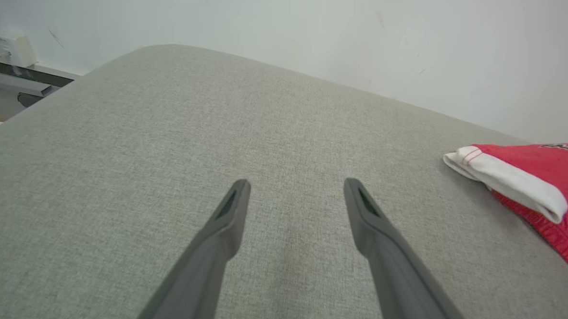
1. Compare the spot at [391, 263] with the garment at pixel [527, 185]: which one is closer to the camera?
the spot at [391, 263]
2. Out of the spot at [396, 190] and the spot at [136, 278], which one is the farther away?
the spot at [396, 190]
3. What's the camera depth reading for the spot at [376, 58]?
58.7 cm
